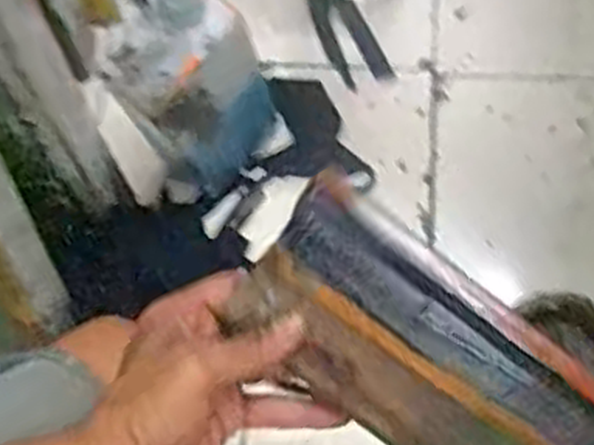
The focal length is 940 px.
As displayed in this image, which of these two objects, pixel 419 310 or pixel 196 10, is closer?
pixel 419 310

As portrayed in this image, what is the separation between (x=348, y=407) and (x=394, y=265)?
73 mm

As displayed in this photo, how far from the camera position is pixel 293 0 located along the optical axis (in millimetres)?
856

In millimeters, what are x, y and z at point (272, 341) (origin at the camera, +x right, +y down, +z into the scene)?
(-11, 56, 436)

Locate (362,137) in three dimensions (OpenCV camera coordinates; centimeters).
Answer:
(5.7, -7.4, 80.8)

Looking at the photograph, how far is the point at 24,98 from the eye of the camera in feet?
1.959

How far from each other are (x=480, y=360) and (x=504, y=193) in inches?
14.69

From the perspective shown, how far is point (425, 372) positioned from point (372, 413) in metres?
0.035

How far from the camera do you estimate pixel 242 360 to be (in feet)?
1.427

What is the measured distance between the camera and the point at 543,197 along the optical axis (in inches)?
31.29

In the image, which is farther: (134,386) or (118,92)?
(118,92)

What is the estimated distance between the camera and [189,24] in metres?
0.628

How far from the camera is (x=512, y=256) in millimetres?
786

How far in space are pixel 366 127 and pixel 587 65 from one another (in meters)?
0.205

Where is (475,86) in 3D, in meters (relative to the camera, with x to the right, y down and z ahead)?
(0.158, -0.120, 0.818)

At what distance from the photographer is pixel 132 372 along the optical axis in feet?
1.422

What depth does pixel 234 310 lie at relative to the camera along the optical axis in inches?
17.76

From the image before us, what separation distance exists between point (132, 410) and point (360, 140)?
0.435 meters

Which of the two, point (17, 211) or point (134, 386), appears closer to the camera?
point (134, 386)

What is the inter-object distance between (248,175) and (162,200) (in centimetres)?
7.6

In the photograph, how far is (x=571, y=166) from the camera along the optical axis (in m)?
0.796
